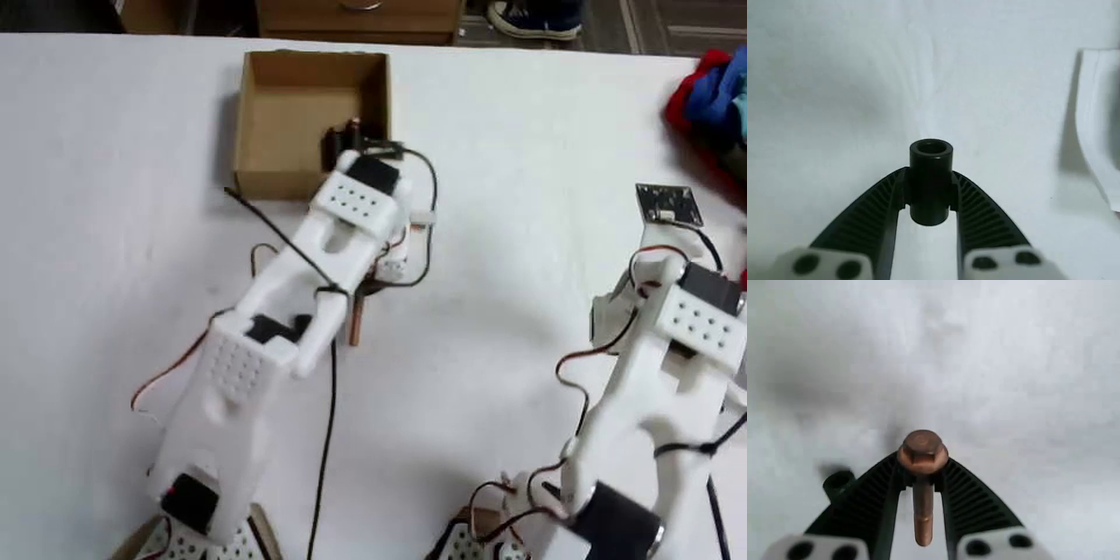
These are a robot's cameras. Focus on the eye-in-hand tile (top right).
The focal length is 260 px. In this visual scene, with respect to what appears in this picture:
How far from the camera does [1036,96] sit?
185 mm

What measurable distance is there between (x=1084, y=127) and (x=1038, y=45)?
0.222ft

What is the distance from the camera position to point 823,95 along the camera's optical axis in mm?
177

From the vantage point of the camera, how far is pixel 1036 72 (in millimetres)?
180

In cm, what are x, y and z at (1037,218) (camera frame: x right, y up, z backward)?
(7.8, -6.2, -20.8)

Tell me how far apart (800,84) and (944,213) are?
126 millimetres

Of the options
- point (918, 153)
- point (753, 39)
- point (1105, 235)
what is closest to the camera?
point (918, 153)

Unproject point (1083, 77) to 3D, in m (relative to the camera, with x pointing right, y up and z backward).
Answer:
(0.099, 0.043, -0.182)

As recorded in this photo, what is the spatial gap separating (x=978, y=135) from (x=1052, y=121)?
0.178 ft

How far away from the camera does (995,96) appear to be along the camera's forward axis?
18.3cm

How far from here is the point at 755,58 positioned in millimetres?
169

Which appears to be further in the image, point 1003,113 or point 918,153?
point 1003,113

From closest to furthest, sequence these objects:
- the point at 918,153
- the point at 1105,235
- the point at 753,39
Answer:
1. the point at 918,153
2. the point at 753,39
3. the point at 1105,235

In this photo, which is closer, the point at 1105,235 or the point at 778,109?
the point at 778,109

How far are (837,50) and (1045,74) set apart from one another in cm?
14.0

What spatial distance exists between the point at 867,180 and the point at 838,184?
21mm

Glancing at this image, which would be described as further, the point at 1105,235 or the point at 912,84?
the point at 1105,235

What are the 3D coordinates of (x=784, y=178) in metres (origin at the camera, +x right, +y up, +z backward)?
(-0.110, -0.028, -0.189)

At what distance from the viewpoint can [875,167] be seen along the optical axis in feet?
0.624

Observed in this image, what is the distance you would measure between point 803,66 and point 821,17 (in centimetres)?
3.3

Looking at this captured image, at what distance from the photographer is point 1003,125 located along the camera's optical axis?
0.188 m

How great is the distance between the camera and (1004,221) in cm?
9.6

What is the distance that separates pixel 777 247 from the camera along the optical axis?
20.0 cm
